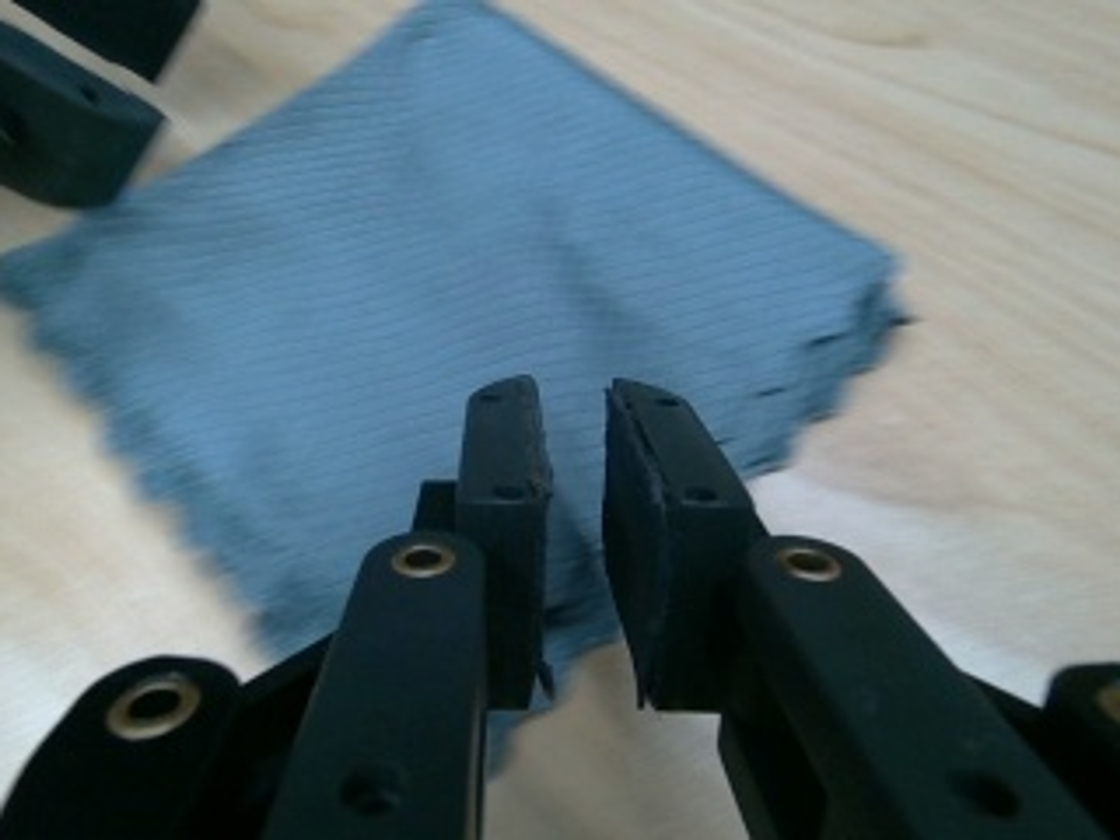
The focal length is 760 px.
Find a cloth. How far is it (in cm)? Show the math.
Position in the image: (432, 264)
Edge pixels: (190, 540), (699, 140)
Size in pixels = sqrt((699 - 190)**2 + (540 - 140)**2) = 647 px
Real size ~ 12.8 cm
Distance = focal length * real size / size in pixels = 760 * 12.8 / 647 = 15.0 cm
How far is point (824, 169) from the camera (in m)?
0.160
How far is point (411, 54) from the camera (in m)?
0.172
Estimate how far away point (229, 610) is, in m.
0.118
